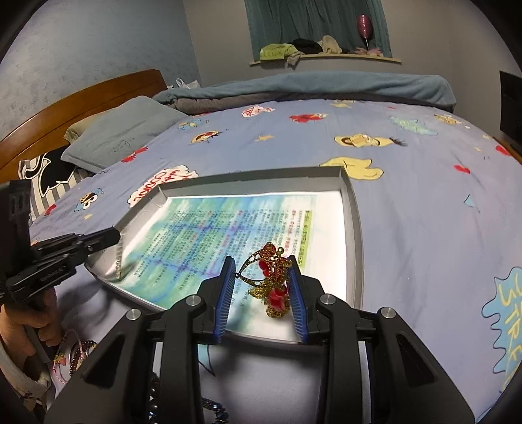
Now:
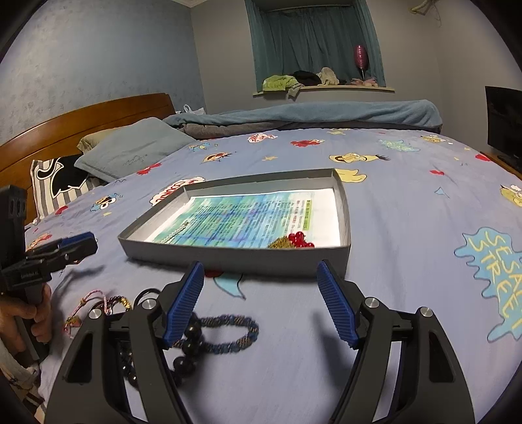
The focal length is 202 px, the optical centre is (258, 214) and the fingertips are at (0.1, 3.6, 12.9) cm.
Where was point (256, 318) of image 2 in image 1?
[227, 403]
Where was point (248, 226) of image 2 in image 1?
[227, 252]
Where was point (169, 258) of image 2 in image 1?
[133, 296]
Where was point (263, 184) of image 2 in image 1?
[250, 183]
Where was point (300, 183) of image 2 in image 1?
[298, 183]
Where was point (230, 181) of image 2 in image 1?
[212, 180]
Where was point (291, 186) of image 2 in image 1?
[285, 187]
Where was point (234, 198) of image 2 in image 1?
[215, 201]
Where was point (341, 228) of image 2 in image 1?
[349, 265]
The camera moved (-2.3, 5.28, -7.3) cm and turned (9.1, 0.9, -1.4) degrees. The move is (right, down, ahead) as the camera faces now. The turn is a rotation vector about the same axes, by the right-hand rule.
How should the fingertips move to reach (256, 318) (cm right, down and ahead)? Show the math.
In image 1: (227, 403)
Lens distortion: too large to triangulate
Depth ≈ 14.1 cm
Right of the camera ≈ -0.2 cm
Down from the camera ≈ 8.1 cm
From the fingertips = (right, down, depth) - fingertips = (-0.2, 8.1, 14.1) - (0.1, 3.6, 12.9) = (-0.3, 4.5, 1.2) cm
If I closed now, would that point be between the fingertips? no
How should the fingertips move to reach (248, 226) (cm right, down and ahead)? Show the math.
In image 1: (227, 252)
Lens distortion: small
Without the rotation = (227, 252) rotated by (-9.1, -0.9, 1.4) degrees = (221, 286)
Parallax in y = 286 - 226 = 60 px
Pixels from centre = 286 - 214 = 72 px
Depth = (focal length * move down - pixels from centre * move ahead) / parallax = (202 * 5.28 - 72 * (-7.3)) / 60 = (1066.56 - (-525.6)) / 60 = 1592.16 / 60 = 26.5 cm
Right of the camera = (x - centre x) * depth / focal length = (248 - 258) * 26.5 / 202 = -1.3 cm
Down from the camera = (y - centre y) * depth / focal length = (226 - 214) * 26.5 / 202 = 1.6 cm
From the fingertips = (right, down, depth) - fingertips = (-1.3, 1.6, 26.5) - (0.1, 3.6, 12.9) = (-1.4, -2.0, 13.6) cm
If I closed now, would that point be between the fingertips? no
